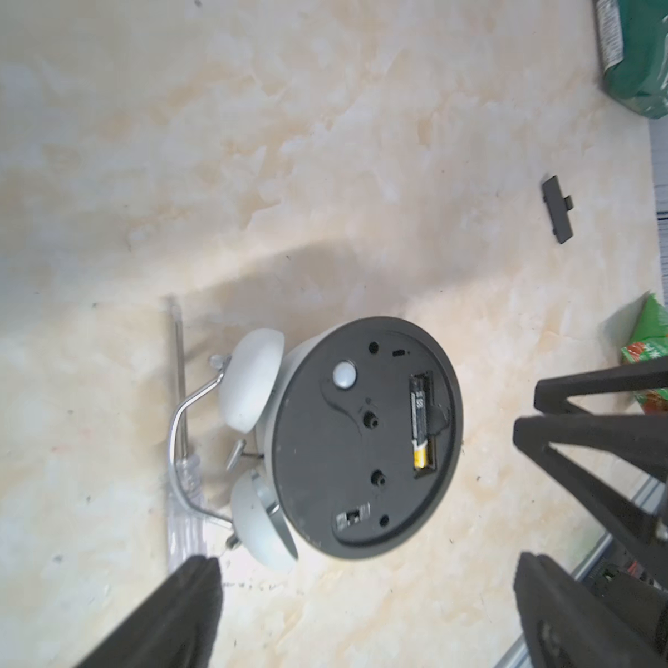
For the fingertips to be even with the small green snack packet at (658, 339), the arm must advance 27.4 cm.
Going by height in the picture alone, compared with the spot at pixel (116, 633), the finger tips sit higher.
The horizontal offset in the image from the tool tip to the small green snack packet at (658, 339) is 30.2 cm right.
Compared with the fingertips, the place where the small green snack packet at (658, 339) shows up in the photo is higher.
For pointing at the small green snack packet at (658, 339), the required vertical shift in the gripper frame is down.
